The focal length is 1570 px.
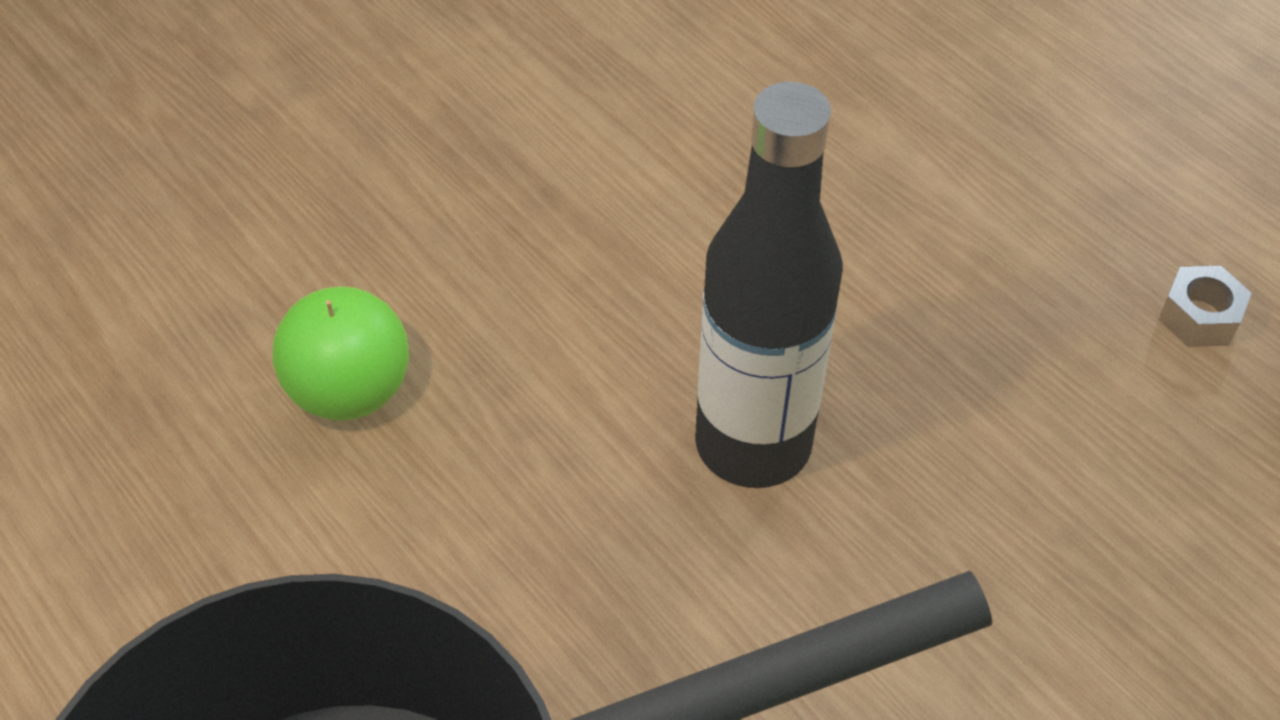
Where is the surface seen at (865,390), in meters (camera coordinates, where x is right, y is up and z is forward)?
(0.117, -0.016, 0.814)

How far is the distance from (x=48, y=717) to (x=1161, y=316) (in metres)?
0.591

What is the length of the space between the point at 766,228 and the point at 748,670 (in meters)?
0.182

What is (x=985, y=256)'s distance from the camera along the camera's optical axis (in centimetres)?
86.8

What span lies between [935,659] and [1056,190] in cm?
31.1

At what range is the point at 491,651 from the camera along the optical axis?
60.5 cm

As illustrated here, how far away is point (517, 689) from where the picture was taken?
0.605 m

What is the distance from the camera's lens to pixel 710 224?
88.1 centimetres

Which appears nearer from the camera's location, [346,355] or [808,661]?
[808,661]

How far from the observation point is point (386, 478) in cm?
78.0

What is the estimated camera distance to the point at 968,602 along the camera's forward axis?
1.903 feet

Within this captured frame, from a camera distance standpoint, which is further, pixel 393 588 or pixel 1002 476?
pixel 1002 476

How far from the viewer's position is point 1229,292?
83.1 cm

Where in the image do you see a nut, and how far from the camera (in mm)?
(1212, 293), 842 mm

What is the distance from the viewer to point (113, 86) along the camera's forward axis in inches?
37.18

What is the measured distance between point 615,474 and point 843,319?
15.7 cm

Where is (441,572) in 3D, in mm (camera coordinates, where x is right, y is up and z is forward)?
(-95, -102, 748)

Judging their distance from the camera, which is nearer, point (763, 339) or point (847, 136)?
point (763, 339)
